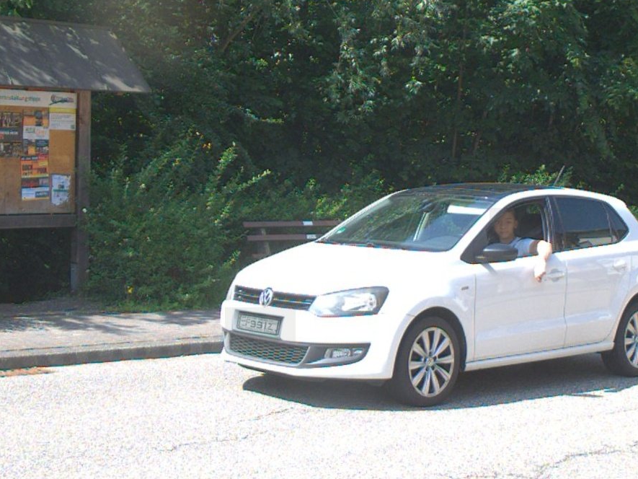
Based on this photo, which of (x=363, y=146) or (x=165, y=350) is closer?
(x=165, y=350)

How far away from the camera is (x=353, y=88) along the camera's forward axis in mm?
15609

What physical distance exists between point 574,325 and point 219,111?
7305mm

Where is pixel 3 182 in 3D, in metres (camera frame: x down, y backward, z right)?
(-0.53, -11.45, -3.09)

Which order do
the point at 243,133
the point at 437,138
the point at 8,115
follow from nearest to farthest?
the point at 8,115
the point at 243,133
the point at 437,138

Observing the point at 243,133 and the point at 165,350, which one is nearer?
the point at 165,350

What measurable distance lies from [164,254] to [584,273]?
4624mm

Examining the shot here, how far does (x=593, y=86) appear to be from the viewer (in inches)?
683

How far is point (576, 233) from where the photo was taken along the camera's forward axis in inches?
360

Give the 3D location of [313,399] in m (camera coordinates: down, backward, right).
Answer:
(1.01, -7.74, -0.04)

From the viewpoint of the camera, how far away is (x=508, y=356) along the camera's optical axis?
814 centimetres

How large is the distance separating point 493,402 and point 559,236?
2.84 meters

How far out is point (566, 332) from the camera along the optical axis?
860 cm

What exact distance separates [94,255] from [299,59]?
710cm

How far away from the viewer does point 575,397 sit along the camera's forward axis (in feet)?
26.7

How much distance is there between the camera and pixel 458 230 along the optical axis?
32.7ft

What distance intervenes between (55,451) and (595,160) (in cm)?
1507

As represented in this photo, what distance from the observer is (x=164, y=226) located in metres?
11.5

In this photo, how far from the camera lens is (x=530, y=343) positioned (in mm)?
8320

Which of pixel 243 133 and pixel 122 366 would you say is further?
pixel 243 133

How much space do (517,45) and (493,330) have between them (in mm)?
9428

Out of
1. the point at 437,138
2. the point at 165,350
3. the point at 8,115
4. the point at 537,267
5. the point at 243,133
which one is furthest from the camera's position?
the point at 437,138

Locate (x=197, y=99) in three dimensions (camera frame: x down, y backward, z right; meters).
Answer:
(-1.70, -14.83, -1.56)
